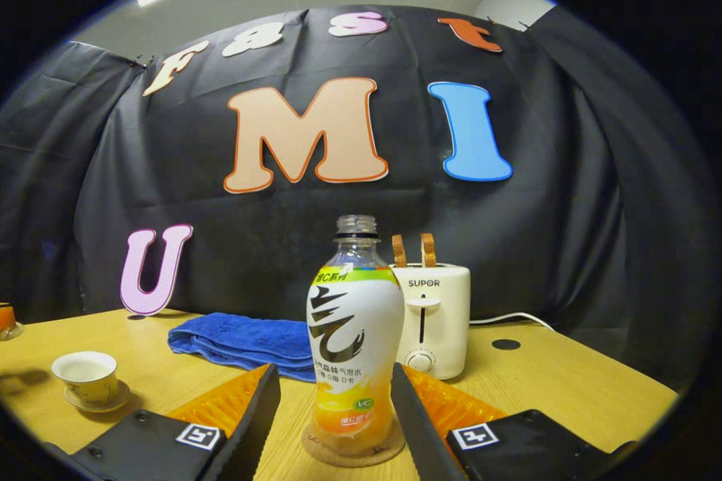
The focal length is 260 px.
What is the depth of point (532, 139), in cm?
43.3
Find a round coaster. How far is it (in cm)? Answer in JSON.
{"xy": [381, 453], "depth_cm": 16.5}
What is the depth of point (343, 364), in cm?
14.7
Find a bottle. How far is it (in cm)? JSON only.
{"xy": [356, 302], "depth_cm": 14.1}
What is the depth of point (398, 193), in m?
0.53
